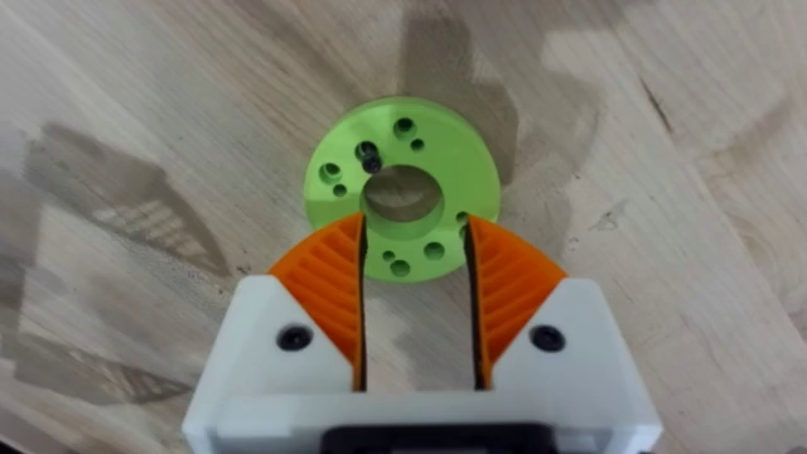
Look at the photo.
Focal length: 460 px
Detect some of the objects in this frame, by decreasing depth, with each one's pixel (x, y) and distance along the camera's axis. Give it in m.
green plastic ring: [433, 138]; 0.193 m
black screw: [371, 164]; 0.192 m
black screw: [293, 338]; 0.115 m
black screw: [547, 338]; 0.113 m

